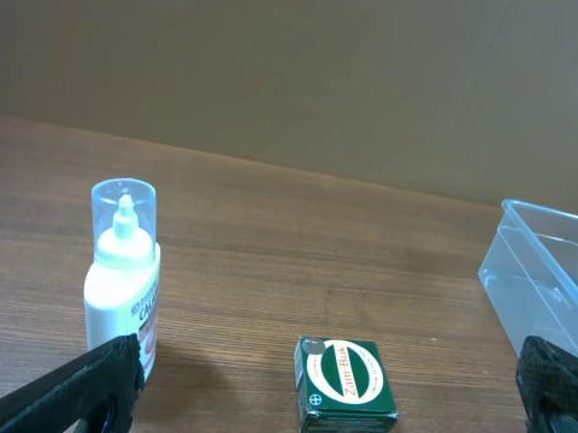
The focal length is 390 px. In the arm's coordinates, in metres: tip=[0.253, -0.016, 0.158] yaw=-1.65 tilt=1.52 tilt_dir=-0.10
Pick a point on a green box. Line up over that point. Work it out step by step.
Green box: at (343, 384)
Going straight down, the gripper lands: below the picture
Offset right in the picture ~ 0.045 m
Offset up in the picture ~ 0.106 m
Picture right, in the arm's axes = (cos(yaw), sin(yaw)) = (cos(-1.65), sin(-1.65)) = (-0.079, -0.997)
Picture up, in the arm's axes = (-sin(yaw), cos(yaw)) = (0.997, -0.079)
Move = offset right * picture right + offset up * picture up = 0.045 * (-0.079, -0.997) + 0.106 * (0.997, -0.079) = (0.102, -0.053) m
New position = tip + move = (0.253, -0.016) + (0.102, -0.053) = (0.355, -0.069) m
Distance to move = sqrt(0.102**2 + (-0.053)**2) = 0.115 m
Lined up before moving (within 0.02 m)? 0.115 >= 0.02, so no
